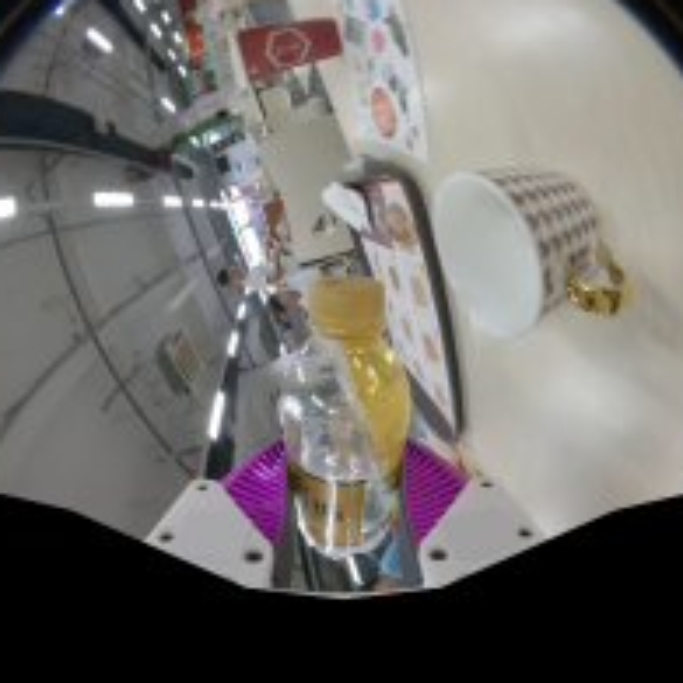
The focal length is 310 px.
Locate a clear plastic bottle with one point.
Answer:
(337, 415)

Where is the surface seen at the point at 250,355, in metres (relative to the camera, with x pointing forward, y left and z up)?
(7.205, 2.206, -0.358)

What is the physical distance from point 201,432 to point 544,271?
16.136 feet

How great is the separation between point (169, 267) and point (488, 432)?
6112mm

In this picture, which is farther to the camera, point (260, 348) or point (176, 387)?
point (260, 348)

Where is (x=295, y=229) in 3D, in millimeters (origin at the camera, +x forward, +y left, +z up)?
(691, 110, 266)

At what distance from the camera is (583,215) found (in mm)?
91

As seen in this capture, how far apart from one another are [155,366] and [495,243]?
4.714m

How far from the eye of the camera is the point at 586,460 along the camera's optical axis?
0.149 meters

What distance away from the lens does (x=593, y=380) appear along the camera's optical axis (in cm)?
13.3

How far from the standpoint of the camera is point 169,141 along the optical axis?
4.675 metres

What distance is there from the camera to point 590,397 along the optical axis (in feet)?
0.457

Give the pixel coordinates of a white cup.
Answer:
[506,239]

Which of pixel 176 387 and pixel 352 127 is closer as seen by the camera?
pixel 352 127

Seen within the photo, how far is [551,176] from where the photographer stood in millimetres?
98

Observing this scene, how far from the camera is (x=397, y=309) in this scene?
49.4 centimetres

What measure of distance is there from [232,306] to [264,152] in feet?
22.857

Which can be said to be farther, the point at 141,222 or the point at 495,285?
the point at 141,222

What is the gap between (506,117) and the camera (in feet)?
0.376
